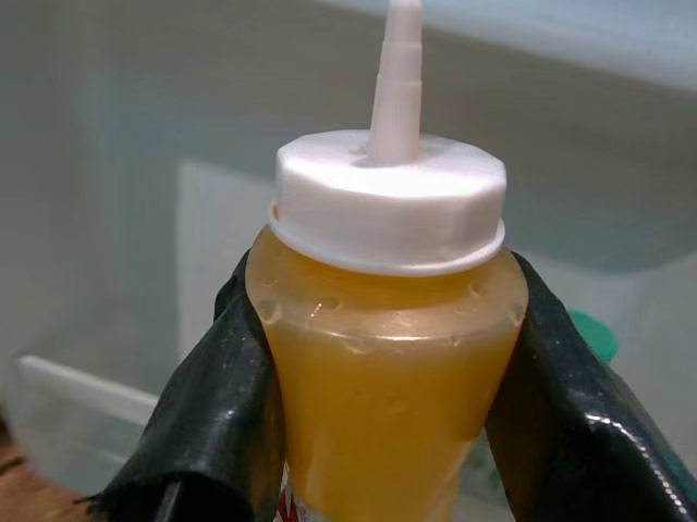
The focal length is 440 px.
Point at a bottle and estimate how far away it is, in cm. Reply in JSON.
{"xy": [388, 293], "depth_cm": 5.8}
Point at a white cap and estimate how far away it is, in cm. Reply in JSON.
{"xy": [386, 200], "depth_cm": 5.4}
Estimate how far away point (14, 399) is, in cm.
25.0
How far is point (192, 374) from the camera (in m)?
0.058
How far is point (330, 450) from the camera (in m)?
0.066
